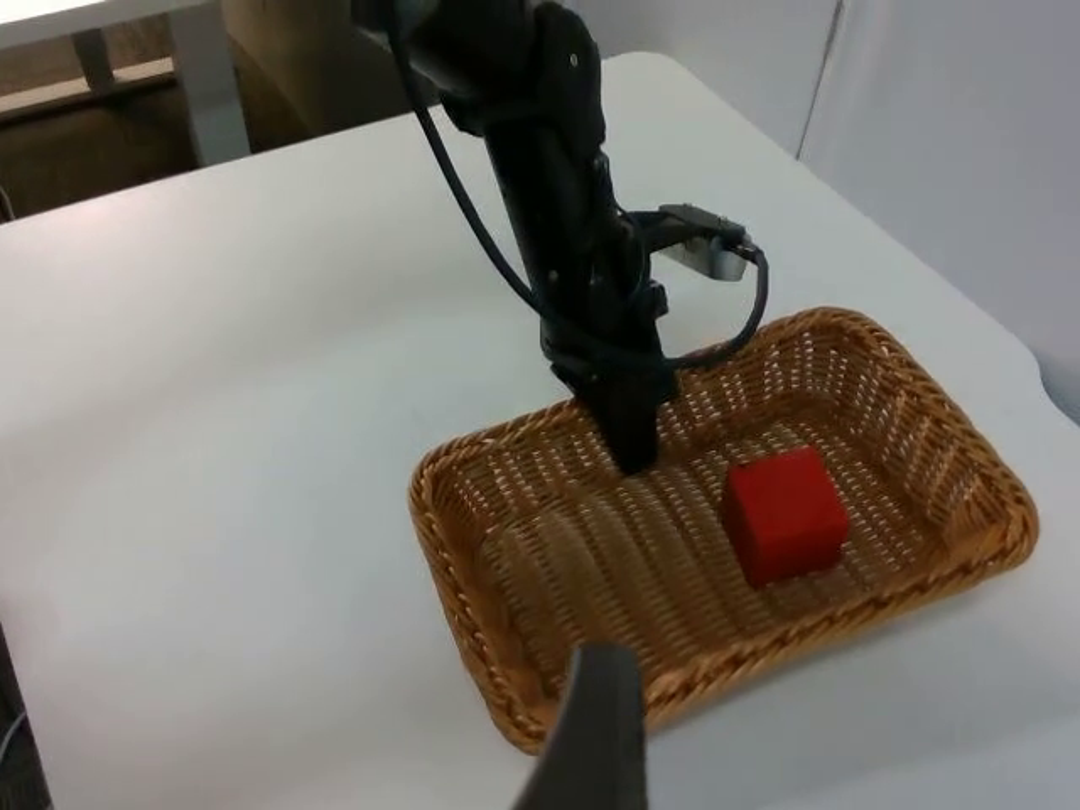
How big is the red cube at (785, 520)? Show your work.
Physical span ~ 6.8 cm
Edge pixels: (768, 460), (800, 573)
Span in the image = sqrt((800 - 768)**2 + (573 - 460)**2) = 117 px
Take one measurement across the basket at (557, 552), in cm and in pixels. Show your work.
Physical span ~ 31.5 cm
Edge pixels: (448, 623), (974, 428)
Span in the image = sqrt((974 - 448)**2 + (623 - 428)**2) = 561 px
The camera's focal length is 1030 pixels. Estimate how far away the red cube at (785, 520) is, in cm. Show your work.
Distance from the camera = focal length * physical span / span in the image = 1030 * 6.8 / 117 = 59.9 cm
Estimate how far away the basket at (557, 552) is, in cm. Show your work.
Distance from the camera = focal length * physical span / span in the image = 1030 * 31.5 / 561 = 57.8 cm
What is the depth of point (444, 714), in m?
0.55
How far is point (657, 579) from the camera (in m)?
0.60
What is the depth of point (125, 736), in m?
0.53
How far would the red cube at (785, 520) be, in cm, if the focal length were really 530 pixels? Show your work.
Distance from the camera = focal length * physical span / span in the image = 530 * 6.8 / 117 = 30.8 cm
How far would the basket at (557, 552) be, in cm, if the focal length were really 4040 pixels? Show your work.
Distance from the camera = focal length * physical span / span in the image = 4040 * 31.5 / 561 = 226.8 cm
